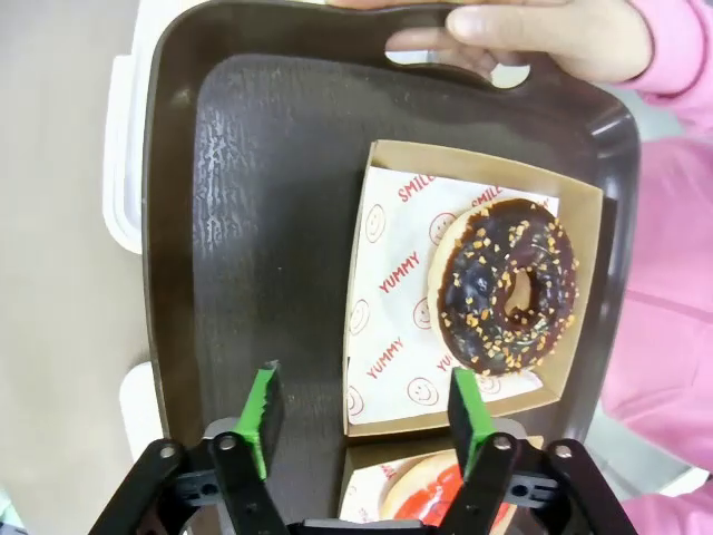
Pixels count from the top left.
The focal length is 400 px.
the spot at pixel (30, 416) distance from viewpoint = 34.4 cm.
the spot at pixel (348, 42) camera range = 16.9 cm.
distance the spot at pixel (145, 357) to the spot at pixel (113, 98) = 25.2 cm.
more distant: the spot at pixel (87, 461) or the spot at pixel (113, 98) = The spot at pixel (87, 461).
